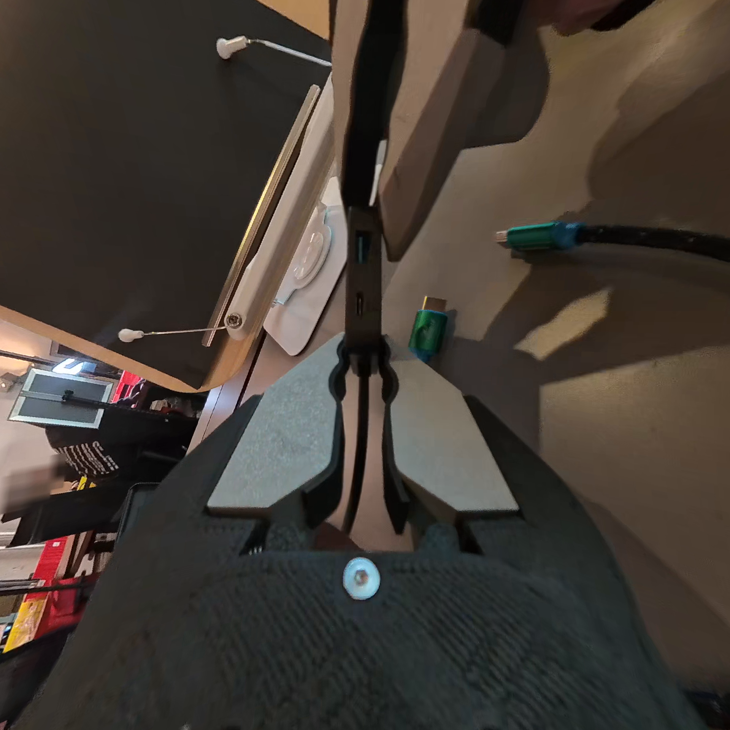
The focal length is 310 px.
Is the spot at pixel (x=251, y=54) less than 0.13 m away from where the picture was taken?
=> No
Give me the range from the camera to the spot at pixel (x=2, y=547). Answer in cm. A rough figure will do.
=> 491 cm
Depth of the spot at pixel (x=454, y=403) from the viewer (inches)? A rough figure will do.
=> 4 in
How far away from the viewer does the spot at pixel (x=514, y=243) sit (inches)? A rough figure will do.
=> 6 in
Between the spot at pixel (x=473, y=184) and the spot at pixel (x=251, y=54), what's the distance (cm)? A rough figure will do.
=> 19 cm
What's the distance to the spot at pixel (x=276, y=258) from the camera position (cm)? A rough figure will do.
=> 23 cm
